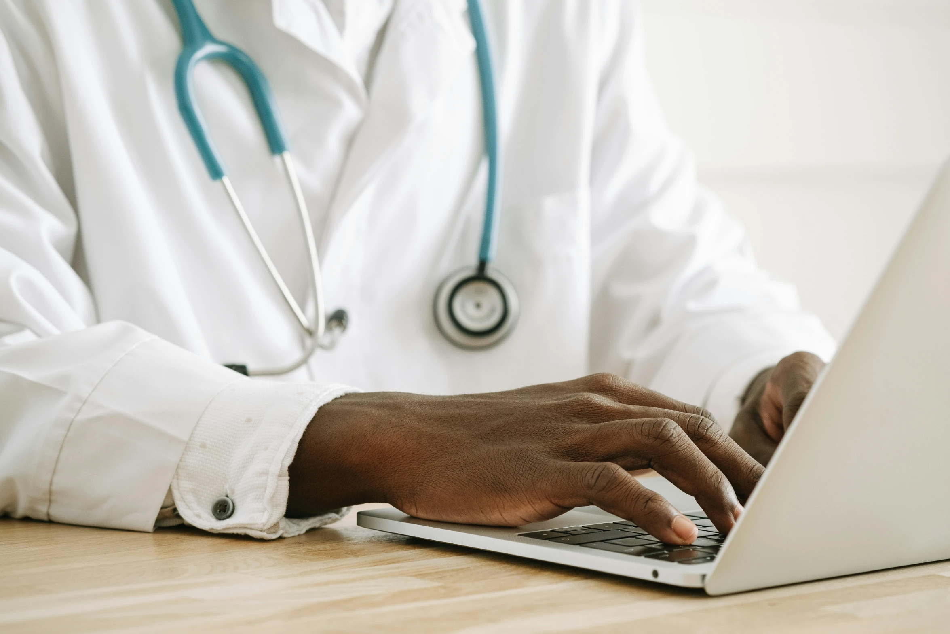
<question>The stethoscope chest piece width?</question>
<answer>I'd estimate 47 millimeters.</answer>
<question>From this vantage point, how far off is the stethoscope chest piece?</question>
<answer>That's 763 millimeters.</answer>
